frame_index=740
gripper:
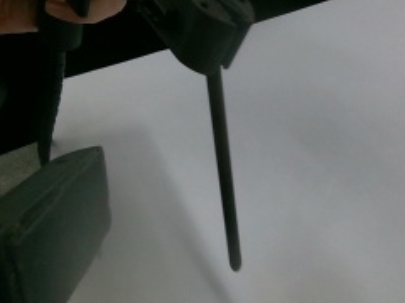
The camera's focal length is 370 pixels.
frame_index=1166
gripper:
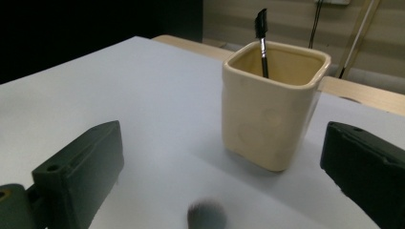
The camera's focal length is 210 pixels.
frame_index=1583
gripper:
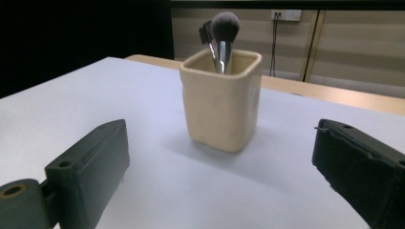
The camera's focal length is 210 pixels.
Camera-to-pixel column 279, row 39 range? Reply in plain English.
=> Measured from the camera, pixel column 279, row 39 is 135.9 cm away.
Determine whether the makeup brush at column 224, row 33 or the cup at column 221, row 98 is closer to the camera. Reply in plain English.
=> Weighing the makeup brush at column 224, row 33 against the cup at column 221, row 98 for camera distance, the nearer is the cup.
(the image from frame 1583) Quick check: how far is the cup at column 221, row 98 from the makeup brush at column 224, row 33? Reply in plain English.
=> The real-world distance between the cup at column 221, row 98 and the makeup brush at column 224, row 33 is approximately 9.0 cm.
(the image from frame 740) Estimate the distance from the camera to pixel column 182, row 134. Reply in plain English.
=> The distance between the camera and pixel column 182, row 134 comes out to 32.5 cm.
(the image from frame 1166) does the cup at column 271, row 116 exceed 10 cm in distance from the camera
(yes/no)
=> Yes.
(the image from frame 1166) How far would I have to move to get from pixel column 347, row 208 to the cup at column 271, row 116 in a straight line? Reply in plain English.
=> Going straight from pixel column 347, row 208 to the cup at column 271, row 116 covers 11.2 cm.
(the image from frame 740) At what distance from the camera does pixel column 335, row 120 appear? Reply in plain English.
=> Seen from the camera, pixel column 335, row 120 lies at a depth of 28.6 cm.
